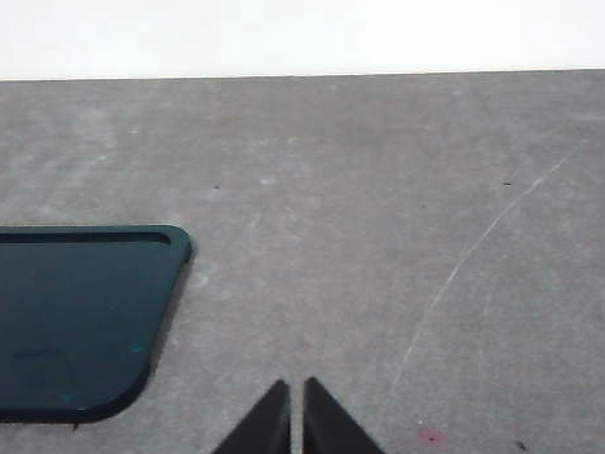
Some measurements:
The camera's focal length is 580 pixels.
Q: What's the 3D distance the surface at 259,233 to the surface at 477,369? Use a full sentence.
A: The real-world distance between the surface at 259,233 and the surface at 477,369 is approximately 17.5 cm.
Q: The surface at 506,278 is it farther from camera than the surface at 164,123?
A: no
Q: If I drew a straight line from the surface at 537,7 to the surface at 164,123, how long would it be? Use a full sentence.
A: A straight line from the surface at 537,7 to the surface at 164,123 would be 41.3 cm long.
Q: Roughly how far is the surface at 277,234 from the surface at 506,278 in the actual scene? Use a full sentence.
A: The direct distance between the surface at 277,234 and the surface at 506,278 works out to 14.8 cm.
Q: What's the depth to the surface at 277,234? Use a full sentence.
A: The picture puts the surface at 277,234 at a depth of 39.4 cm.
Q: The surface at 477,369 — depth? Use a full sentence.
A: From the viewpoint of this photo, the surface at 477,369 is 28.2 cm away.
